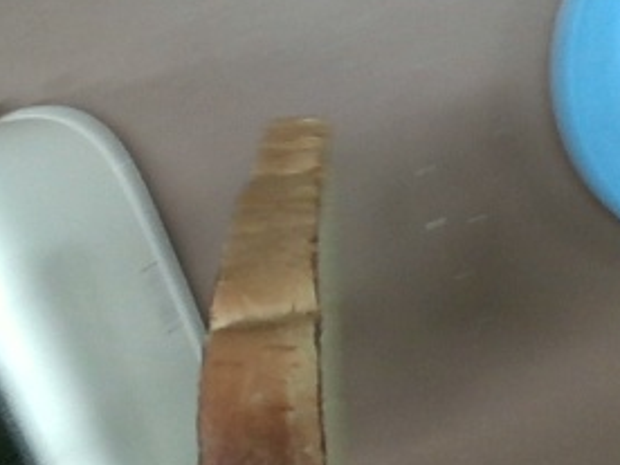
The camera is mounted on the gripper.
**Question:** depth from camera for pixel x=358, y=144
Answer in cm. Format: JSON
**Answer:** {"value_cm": 47.1}

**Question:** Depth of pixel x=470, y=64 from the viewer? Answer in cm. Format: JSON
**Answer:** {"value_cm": 45.2}

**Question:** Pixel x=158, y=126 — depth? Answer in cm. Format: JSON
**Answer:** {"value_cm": 48.3}

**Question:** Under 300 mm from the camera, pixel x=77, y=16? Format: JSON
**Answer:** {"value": false}

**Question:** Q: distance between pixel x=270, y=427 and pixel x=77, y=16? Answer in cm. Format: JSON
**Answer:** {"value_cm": 39.3}

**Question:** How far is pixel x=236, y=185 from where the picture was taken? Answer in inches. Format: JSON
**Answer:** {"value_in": 19.1}

